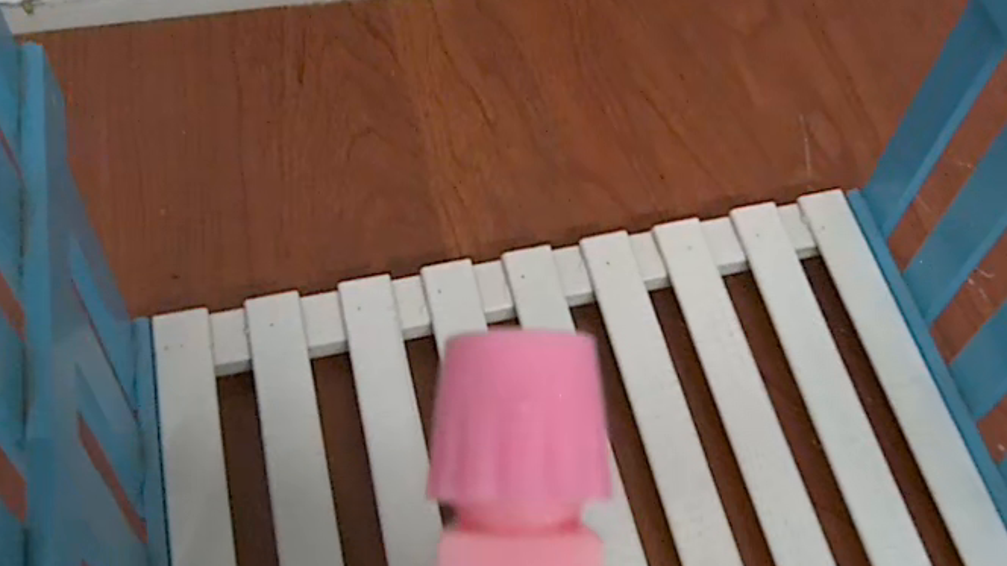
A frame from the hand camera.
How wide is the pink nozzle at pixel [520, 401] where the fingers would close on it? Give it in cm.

1.4 cm

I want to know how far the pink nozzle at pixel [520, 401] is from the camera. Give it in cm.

8.5 cm

